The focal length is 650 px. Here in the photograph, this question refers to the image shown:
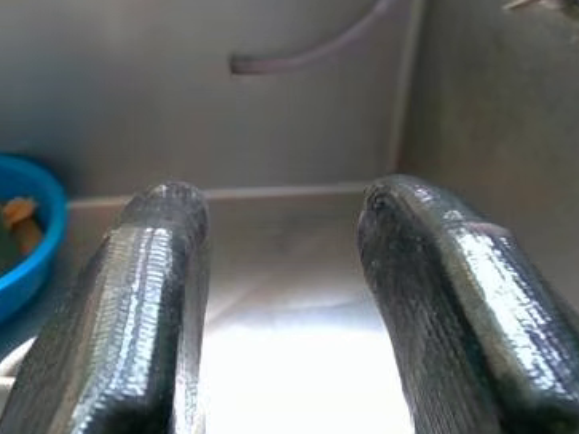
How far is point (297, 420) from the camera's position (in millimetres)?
374

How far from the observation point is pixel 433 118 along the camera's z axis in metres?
0.456

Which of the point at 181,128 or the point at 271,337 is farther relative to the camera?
the point at 181,128

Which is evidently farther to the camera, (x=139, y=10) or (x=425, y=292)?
(x=139, y=10)

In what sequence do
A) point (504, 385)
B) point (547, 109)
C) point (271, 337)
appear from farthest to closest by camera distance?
point (271, 337)
point (547, 109)
point (504, 385)

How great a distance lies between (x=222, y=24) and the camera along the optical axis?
1.441 ft

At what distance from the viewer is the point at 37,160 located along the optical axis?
0.480m

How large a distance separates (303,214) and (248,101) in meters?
0.103

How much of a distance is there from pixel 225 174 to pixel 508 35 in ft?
0.811

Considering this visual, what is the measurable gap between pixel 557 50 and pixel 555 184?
0.066 meters

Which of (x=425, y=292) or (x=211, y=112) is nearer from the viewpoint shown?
(x=425, y=292)

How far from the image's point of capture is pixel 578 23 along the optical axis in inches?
11.55

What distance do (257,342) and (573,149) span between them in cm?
21.9

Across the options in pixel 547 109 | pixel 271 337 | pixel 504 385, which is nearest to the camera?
pixel 504 385

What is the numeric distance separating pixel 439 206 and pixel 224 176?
44.1cm

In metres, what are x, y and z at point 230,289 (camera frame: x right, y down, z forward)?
(-0.042, 0.050, 0.447)

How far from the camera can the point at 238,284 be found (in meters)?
0.452

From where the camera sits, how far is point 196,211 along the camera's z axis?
8.5cm

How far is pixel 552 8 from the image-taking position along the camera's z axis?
1.018 ft

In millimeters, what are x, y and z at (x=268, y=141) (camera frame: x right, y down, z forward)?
(-18, -62, 503)

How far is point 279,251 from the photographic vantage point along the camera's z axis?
482 millimetres

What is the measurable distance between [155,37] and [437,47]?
19.8 centimetres

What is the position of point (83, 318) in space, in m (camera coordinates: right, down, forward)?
(-0.021, 0.010, 0.063)
